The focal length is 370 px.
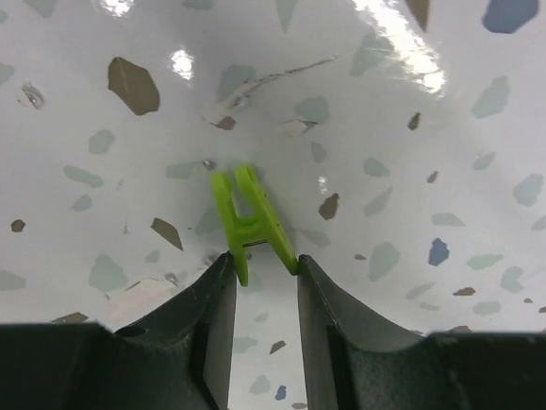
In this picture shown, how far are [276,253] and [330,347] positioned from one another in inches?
3.31

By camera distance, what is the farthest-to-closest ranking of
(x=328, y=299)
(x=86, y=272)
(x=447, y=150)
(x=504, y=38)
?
(x=86, y=272), (x=447, y=150), (x=504, y=38), (x=328, y=299)

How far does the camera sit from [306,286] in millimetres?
106

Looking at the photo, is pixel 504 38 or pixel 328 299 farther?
pixel 504 38

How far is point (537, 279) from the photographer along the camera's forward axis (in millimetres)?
175

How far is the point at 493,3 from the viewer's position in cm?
11.0

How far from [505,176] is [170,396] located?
0.143 meters

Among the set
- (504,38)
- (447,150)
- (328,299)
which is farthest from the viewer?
(447,150)

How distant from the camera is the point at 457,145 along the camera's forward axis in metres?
0.135

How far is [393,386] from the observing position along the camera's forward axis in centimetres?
4.1

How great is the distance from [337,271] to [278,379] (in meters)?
0.089

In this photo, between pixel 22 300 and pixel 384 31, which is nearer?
pixel 384 31

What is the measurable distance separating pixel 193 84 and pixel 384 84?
0.062 meters

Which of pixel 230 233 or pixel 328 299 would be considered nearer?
pixel 328 299

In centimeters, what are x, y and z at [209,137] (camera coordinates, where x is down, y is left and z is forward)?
(-2.3, 2.2, 13.0)

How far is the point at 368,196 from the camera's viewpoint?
5.74 inches

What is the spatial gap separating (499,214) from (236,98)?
117 mm

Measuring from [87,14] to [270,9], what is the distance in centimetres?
5.3

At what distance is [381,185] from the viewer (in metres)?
0.143

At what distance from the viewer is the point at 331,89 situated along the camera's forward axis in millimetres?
123

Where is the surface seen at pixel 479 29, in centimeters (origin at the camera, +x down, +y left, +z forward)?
(-5.3, -6.3, 11.4)

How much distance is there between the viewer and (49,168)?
0.134 meters

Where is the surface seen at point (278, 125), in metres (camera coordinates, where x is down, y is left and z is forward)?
(-0.027, -0.002, 0.128)
